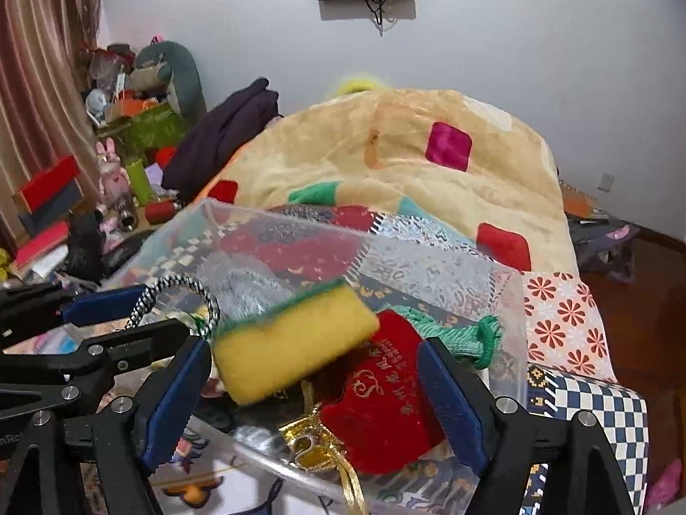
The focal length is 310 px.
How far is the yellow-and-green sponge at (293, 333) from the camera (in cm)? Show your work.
True size ≈ 7.0 cm
Endpoints: (218, 370), (362, 301)
Size in pixels = √((362 − 218)² + (370 − 301)²) = 160 px
Depth = focal length × true size / size in pixels = 310 × 7.0 / 160 = 13.6 cm
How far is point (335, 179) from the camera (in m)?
0.55
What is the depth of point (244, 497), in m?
0.15
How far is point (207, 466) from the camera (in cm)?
16.2
